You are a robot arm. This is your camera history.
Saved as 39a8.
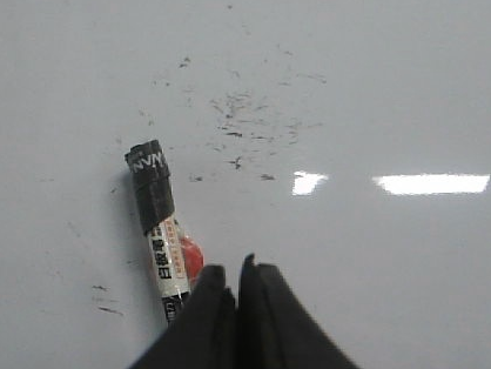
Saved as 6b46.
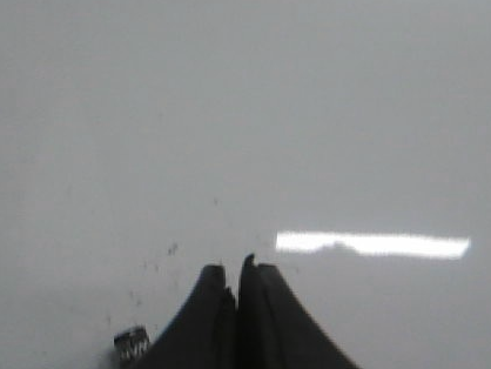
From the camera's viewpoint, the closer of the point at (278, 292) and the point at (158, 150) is the point at (278, 292).
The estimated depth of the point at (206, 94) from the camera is 38 cm.
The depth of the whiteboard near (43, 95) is 38 cm.
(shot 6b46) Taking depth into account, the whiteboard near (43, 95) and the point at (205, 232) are 14 cm apart.
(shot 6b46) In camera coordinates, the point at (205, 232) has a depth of 37 cm.
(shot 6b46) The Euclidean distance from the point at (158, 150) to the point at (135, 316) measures 11 cm.
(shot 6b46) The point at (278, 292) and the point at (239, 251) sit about 27 cm from each other.
